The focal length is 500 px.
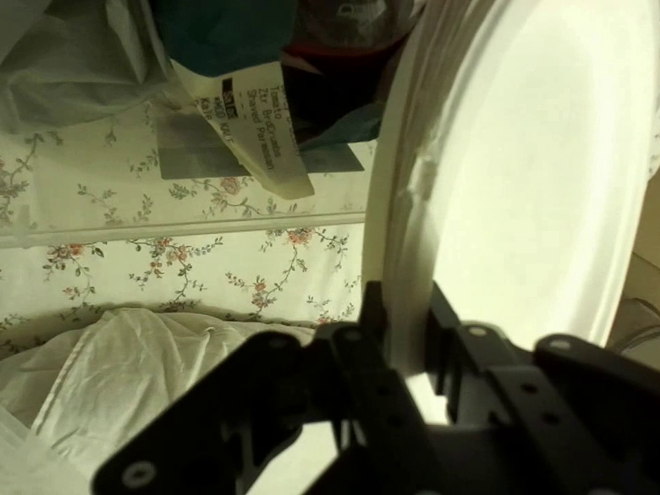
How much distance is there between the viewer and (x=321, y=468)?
64.1 cm

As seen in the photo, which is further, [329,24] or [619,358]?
[329,24]

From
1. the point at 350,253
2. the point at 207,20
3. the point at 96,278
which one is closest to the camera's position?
the point at 207,20

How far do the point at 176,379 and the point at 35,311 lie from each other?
0.207 meters

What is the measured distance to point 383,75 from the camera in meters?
0.401

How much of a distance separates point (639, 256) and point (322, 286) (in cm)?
168.3

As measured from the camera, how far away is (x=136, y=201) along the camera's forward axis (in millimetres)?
568

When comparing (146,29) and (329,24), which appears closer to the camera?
(146,29)

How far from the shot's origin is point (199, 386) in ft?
0.348

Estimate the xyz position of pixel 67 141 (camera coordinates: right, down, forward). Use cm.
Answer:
(-27.1, -10.9, 50.9)

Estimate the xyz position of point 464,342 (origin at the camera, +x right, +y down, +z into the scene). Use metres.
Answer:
(0.034, 0.024, 0.129)

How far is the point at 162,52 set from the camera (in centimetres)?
30.9

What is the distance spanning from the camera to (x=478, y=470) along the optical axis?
86mm

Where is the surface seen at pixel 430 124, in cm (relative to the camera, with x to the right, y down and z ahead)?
(2.6, -3.2, 13.2)

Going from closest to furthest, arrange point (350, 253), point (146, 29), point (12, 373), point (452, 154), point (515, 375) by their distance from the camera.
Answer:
point (515, 375) < point (452, 154) < point (146, 29) < point (12, 373) < point (350, 253)

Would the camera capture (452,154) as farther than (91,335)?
No

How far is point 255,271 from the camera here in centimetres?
67.6

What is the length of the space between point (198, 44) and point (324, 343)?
7.44 inches

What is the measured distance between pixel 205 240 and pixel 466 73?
0.535 m

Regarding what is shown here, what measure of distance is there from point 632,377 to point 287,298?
0.625 meters

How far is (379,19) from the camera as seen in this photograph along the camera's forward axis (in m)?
0.380

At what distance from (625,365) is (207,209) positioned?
0.539m

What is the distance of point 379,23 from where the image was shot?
381 millimetres
